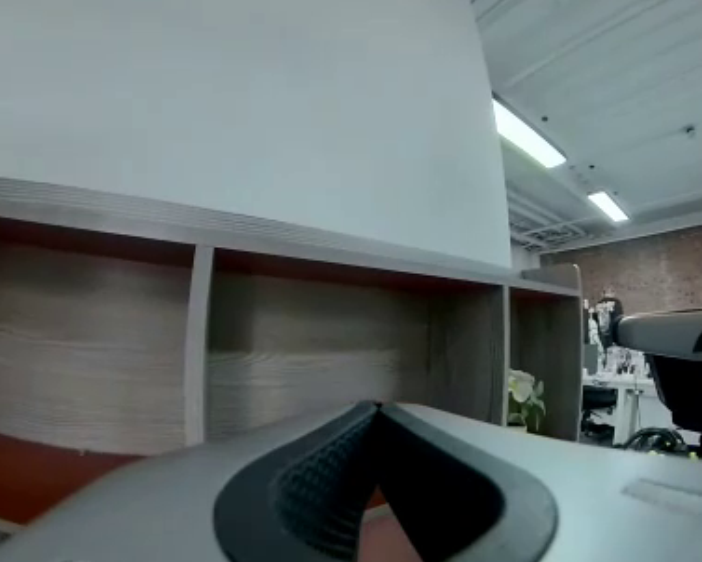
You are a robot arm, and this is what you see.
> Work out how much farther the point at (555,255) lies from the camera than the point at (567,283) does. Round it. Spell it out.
Three hundred ninety-nine centimetres.
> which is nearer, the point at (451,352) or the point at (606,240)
The point at (451,352).
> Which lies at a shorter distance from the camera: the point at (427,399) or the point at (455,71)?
The point at (427,399).
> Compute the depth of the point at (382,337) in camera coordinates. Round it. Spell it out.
Thirty-seven centimetres.
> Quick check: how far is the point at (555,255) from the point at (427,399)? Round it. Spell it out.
Five hundred forty-eight centimetres.
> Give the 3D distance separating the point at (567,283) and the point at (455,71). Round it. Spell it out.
Fifty-three centimetres.
